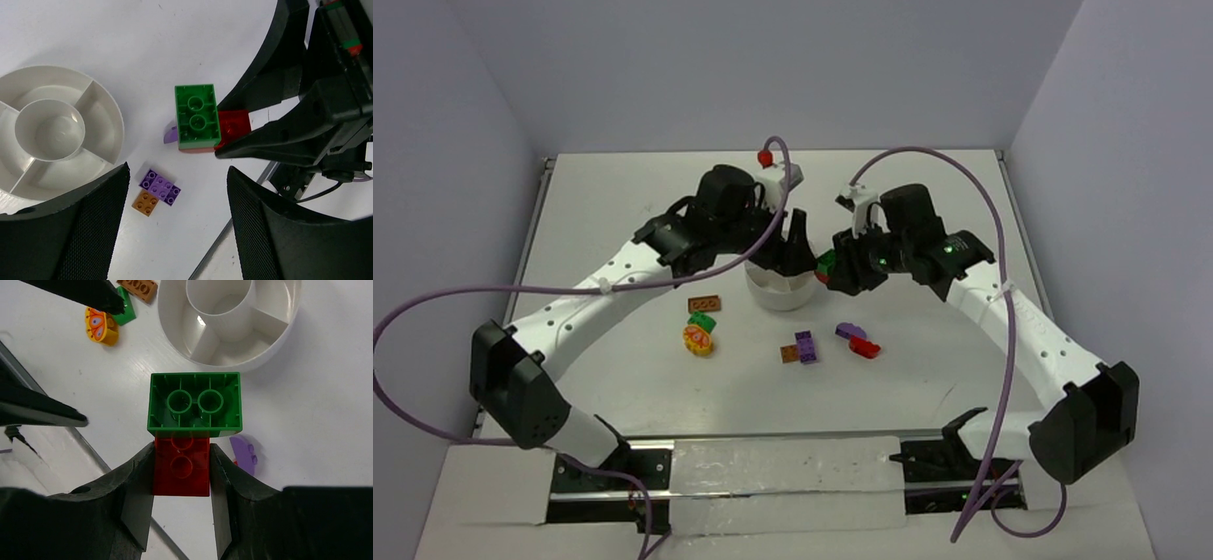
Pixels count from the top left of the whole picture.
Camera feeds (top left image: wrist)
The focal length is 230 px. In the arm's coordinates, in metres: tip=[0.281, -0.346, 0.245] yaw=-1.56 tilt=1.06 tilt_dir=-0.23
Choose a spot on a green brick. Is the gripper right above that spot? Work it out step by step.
Green brick: at (197, 113)
Spot straight below the gripper: (123, 168)
Error right in the picture ≈ 0.023 m
Error up in the picture ≈ 0.044 m
Picture right, in the arm's axes = (cos(yaw), sin(yaw)) = (cos(-1.56), sin(-1.56)) = (0.011, -1.000)
Picture up, in the arm's axes = (-sin(yaw), cos(yaw)) = (1.000, 0.011)
Move = error right × picture right + error up × picture up = 0.023 × (0.011, -1.000) + 0.044 × (1.000, 0.011) = (0.044, -0.023) m
Target = tip + move = (0.281, -0.346) + (0.044, -0.023) = (0.325, -0.369) m
Distance to move = √(0.044² + (-0.023)²) = 0.050 m
Lined up (within 0.02 m)? 0.050 ≥ 0.02, so no
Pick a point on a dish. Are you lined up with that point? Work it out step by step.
Dish: at (104, 111)
Spot straight below the gripper: (123, 168)
Error right in the picture ≈ -0.037 m
Error up in the picture ≈ 0.082 m
Picture right, in the arm's axes = (cos(yaw), sin(yaw)) = (cos(-1.56), sin(-1.56)) = (0.011, -1.000)
Picture up, in the arm's axes = (-sin(yaw), cos(yaw)) = (1.000, 0.011)
Move = error right × picture right + error up × picture up = -0.037 × (0.011, -1.000) + 0.082 × (1.000, 0.011) = (0.082, 0.038) m
Target = tip + move = (0.281, -0.346) + (0.082, 0.038) = (0.363, -0.308) m
Distance to move = √(0.082² + 0.038²) = 0.090 m
Lined up (within 0.02 m)? 0.090 ≥ 0.02, so no
